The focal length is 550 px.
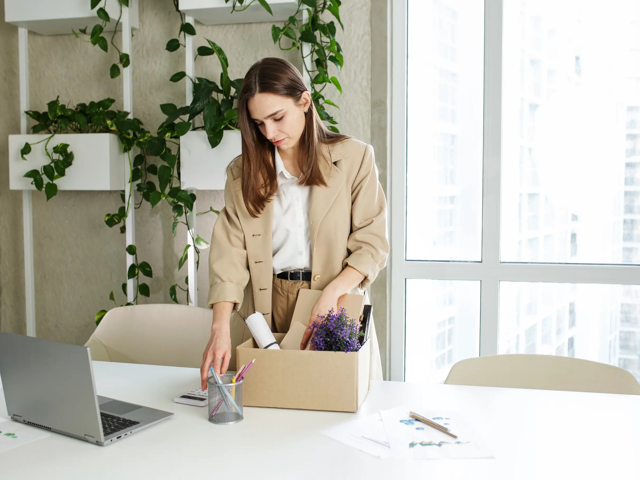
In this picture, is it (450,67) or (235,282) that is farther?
(450,67)

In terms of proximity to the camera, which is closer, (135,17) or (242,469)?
(242,469)

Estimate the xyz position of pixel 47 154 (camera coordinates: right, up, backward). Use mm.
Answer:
(-1384, 436, -2802)

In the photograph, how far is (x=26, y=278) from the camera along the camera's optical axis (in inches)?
120

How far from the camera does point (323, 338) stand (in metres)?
1.21

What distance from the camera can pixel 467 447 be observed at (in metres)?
1.03

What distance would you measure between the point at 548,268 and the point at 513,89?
918mm

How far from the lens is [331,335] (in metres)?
1.21

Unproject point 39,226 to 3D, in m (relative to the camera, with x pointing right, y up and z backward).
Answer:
(-1.63, 0.08, -3.22)

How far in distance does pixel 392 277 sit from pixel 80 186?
167 cm

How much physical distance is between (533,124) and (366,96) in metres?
0.85

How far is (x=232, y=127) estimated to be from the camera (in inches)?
105

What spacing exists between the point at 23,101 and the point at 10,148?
0.28 meters

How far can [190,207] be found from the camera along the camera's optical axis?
2.68 meters

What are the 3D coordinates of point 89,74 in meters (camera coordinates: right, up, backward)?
(-1.28, 0.92, -3.07)

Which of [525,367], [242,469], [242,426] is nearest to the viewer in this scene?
[242,469]

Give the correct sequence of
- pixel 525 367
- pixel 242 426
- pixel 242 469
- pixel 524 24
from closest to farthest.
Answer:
pixel 242 469 < pixel 242 426 < pixel 525 367 < pixel 524 24

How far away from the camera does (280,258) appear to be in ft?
5.46

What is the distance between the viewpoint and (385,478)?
36.5 inches

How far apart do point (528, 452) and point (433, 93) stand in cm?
217

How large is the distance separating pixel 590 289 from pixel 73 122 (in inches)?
111

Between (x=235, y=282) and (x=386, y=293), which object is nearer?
(x=235, y=282)

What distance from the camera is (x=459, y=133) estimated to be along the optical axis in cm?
281
